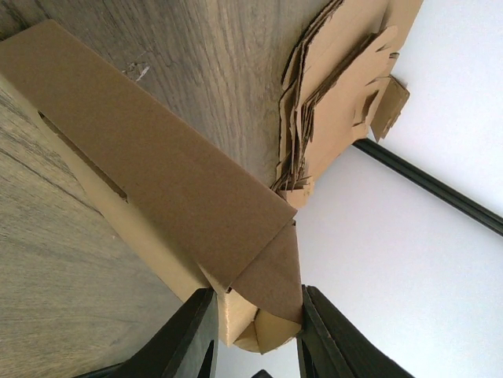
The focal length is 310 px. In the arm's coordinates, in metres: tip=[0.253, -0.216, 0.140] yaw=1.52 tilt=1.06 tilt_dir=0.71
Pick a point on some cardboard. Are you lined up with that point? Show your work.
Cardboard: pixel (205, 224)
Spot straight below the gripper: (256, 304)
Offset right in the picture ≈ 0.006 m (measured parallel to the ground, though from here the point appears left of the landing spot)
Offset up in the picture ≈ 0.016 m
Picture right, in the arm's axes = (cos(yaw), sin(yaw)) = (cos(1.52), sin(1.52)) = (0.051, 0.999)
Picture up, in the arm's axes = (-sin(yaw), cos(yaw)) = (-0.999, 0.051)
Move = offset right · picture right + offset up · picture up = 0.006 · (0.051, 0.999) + 0.016 · (-0.999, 0.051) = (-0.016, 0.007) m
New position = tip + move = (0.253, -0.216) + (-0.016, 0.007) = (0.237, -0.209) m
Distance to move = √((-0.016)² + 0.007²) = 0.017 m
Lined up (within 0.02 m)? 0.017 < 0.02, so yes
